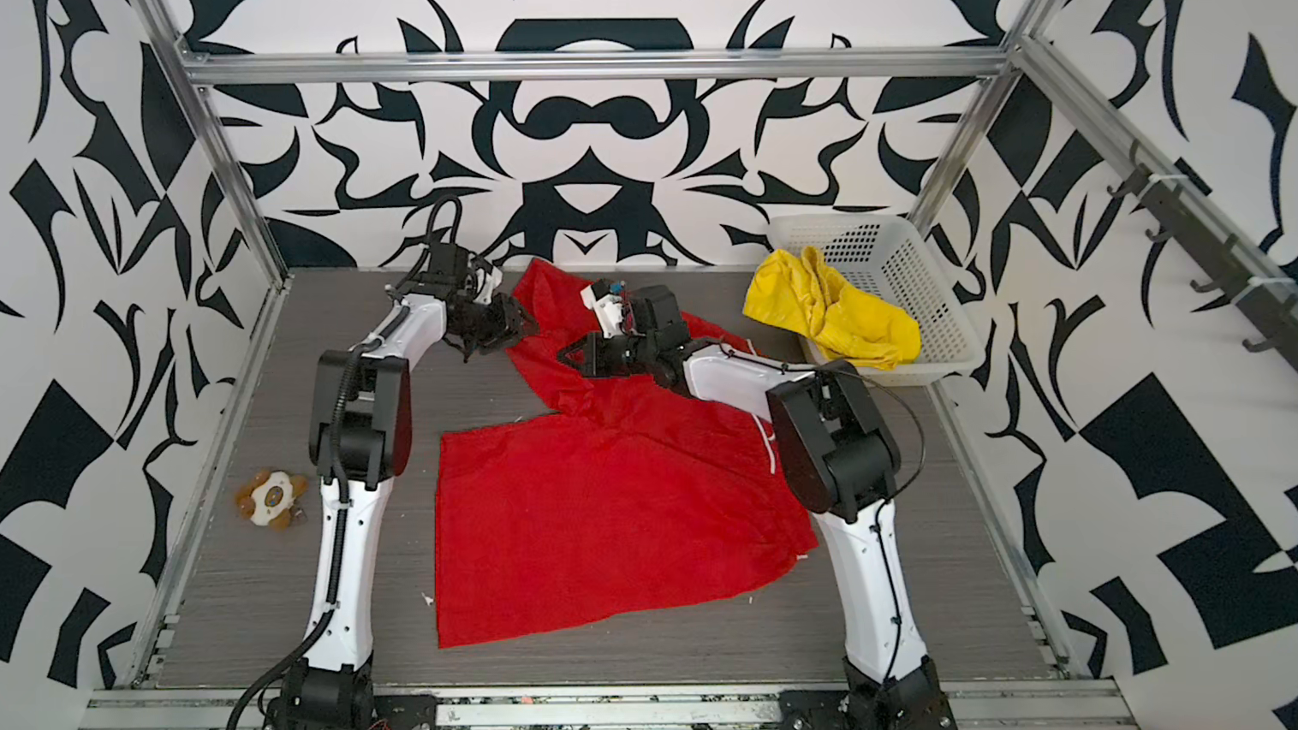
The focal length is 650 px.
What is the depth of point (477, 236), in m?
1.24
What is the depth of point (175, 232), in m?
0.97
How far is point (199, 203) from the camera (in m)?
1.04
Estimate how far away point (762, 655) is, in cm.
81.7
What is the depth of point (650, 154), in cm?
110.4
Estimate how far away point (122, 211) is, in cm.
84.5
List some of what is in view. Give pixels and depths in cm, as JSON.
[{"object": "aluminium frame crossbar", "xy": [1006, 59], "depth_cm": 94.4}, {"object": "yellow shorts", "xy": [794, 289], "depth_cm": 104.0}, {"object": "brown white paw toy", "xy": [273, 497], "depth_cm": 91.1}]
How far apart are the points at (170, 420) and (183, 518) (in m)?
0.15
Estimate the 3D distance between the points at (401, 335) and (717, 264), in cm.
75.2
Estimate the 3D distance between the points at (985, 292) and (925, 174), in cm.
24.2
